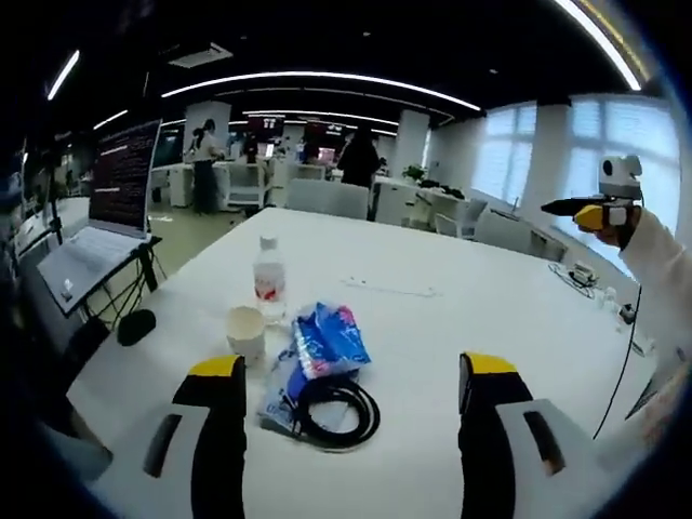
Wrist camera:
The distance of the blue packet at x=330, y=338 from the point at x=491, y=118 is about 493.3 cm.
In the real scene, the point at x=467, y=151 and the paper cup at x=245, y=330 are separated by 536.5 cm, point to point.
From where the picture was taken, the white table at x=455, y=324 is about 49.3 cm away.
